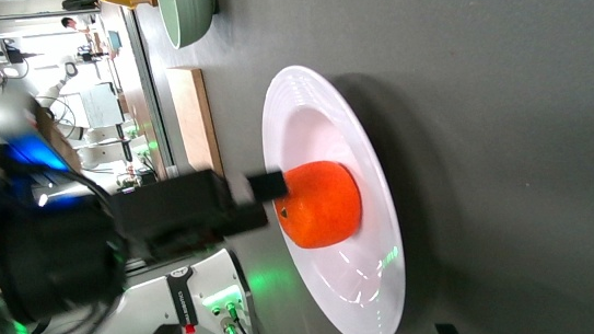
Point to a plate, then give the depth in metres. Answer: x=356, y=296, 0.331 m
Find the orange and give the pixel. Answer: x=322, y=206
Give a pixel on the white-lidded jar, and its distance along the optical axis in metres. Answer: white-lidded jar not visible
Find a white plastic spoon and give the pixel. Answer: not in the image
